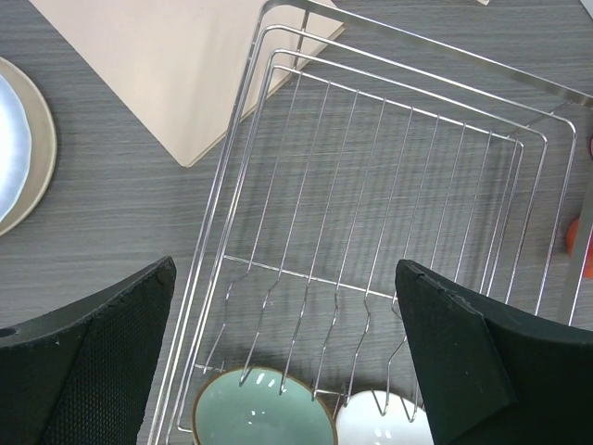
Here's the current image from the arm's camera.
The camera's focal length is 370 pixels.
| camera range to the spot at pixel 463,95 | 0.406 meters |
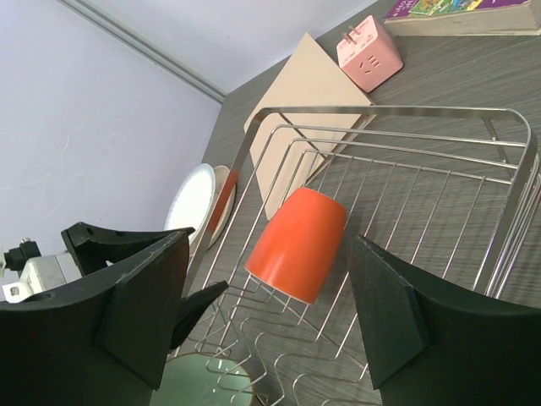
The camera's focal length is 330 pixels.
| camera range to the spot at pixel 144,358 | 0.100 meters |
